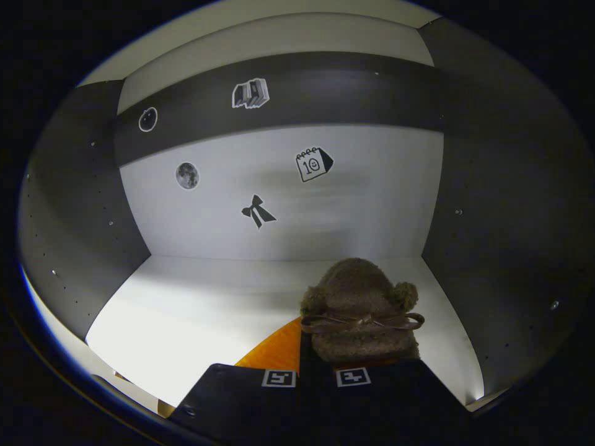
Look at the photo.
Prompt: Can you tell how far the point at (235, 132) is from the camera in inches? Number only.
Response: 8.4

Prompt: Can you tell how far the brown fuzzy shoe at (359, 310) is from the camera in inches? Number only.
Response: 4.2

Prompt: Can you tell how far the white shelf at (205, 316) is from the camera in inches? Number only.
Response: 7.7

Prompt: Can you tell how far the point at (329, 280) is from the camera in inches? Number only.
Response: 6.0

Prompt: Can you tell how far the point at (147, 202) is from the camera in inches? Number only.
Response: 10.7

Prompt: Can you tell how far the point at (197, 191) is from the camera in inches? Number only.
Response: 10.2

